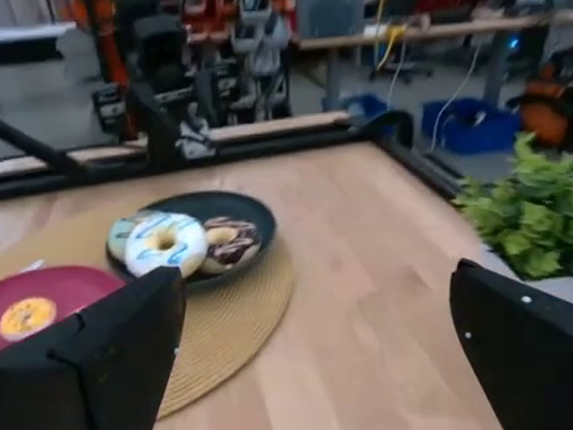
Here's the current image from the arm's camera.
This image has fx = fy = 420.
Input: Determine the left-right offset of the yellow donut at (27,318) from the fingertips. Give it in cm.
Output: 25.2 to the left
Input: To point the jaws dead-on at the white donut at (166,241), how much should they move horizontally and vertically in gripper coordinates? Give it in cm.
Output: 12.8 to the left, 13.8 down
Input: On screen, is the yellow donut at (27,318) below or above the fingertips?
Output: below
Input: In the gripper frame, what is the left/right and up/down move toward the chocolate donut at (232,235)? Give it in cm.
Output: 6.1 to the left, 14.2 down
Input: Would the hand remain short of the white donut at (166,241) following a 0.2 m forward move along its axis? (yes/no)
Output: yes
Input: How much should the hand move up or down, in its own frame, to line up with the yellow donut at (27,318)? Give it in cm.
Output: 19.1 down
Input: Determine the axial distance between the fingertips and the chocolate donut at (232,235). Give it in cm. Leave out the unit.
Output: 33.2
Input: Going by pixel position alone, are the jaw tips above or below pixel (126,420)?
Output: above
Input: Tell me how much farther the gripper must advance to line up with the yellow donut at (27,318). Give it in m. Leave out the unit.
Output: 0.245
